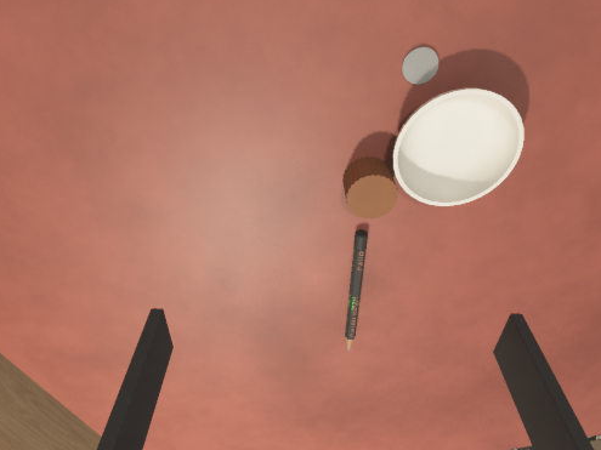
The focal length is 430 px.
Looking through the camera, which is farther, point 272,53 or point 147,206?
point 147,206

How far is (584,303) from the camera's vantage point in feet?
1.305

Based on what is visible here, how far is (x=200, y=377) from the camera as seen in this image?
1.511ft

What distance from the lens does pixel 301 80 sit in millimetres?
273

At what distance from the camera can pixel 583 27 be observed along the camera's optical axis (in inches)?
10.07

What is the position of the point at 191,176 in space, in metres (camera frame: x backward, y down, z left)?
(-0.314, -0.036, 0.081)

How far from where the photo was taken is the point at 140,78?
272 millimetres

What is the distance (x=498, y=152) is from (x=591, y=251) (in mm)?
149

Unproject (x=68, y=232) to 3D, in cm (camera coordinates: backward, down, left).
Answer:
(-34.3, 0.6, 18.7)

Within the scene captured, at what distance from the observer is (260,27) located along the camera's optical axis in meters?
0.254

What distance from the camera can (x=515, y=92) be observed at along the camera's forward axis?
0.279m

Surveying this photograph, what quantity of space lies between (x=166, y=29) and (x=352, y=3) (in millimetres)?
111

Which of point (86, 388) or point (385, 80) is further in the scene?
point (86, 388)

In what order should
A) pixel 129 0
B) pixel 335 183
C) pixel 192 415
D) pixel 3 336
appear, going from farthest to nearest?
pixel 192 415 > pixel 3 336 > pixel 335 183 > pixel 129 0

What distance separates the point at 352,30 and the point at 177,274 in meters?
0.241

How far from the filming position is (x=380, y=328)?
16.35 inches

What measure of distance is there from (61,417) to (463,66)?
2.234ft

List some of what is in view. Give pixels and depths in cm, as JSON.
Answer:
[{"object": "coin", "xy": [420, 64], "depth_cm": 26.6}, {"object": "bowl", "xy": [458, 147], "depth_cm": 29.7}, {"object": "pencil", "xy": [356, 284], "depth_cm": 36.7}, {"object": "cap", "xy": [369, 188], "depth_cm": 29.0}]
